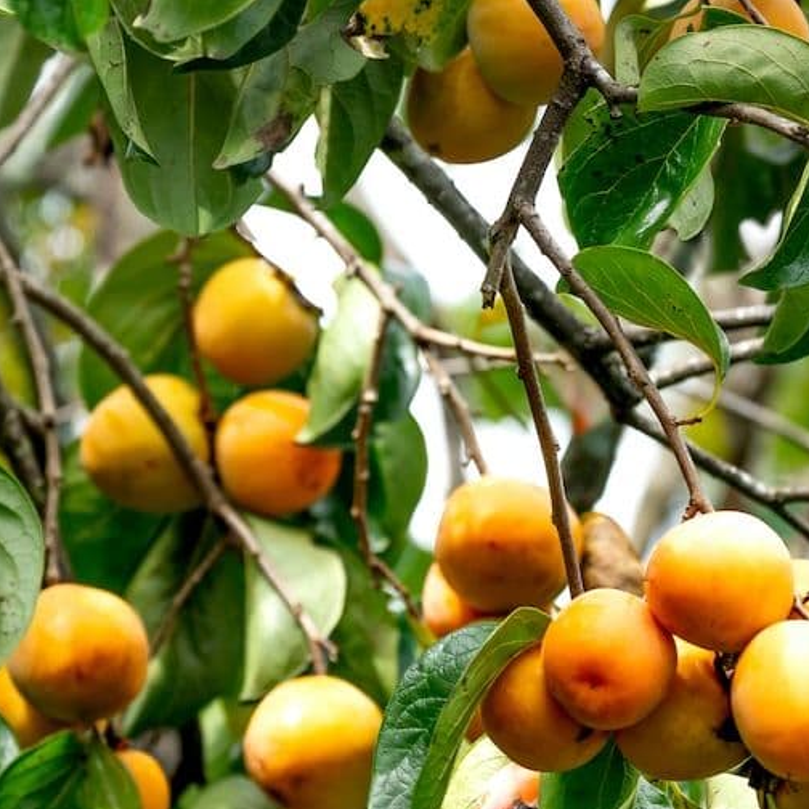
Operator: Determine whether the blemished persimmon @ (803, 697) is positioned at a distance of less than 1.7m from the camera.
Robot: Yep.
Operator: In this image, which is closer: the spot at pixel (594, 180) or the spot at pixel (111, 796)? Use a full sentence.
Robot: Between the spot at pixel (594, 180) and the spot at pixel (111, 796), the lens is nearest to the spot at pixel (594, 180).
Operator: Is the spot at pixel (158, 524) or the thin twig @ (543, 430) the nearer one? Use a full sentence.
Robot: Weighing the spot at pixel (158, 524) against the thin twig @ (543, 430) for camera distance, the nearer is the thin twig @ (543, 430).
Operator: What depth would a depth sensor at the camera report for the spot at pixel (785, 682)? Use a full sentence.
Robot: Measured from the camera, the spot at pixel (785, 682) is 0.930m away.
